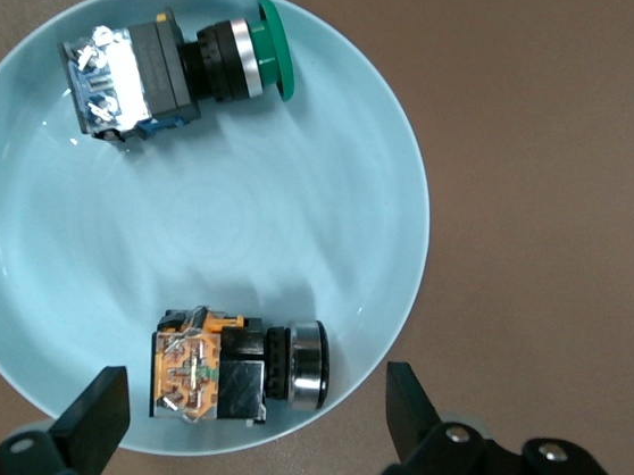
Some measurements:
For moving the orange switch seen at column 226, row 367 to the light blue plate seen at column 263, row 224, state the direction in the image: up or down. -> up
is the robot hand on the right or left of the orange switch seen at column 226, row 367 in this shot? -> right
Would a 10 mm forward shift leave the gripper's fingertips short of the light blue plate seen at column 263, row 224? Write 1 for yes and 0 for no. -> 1
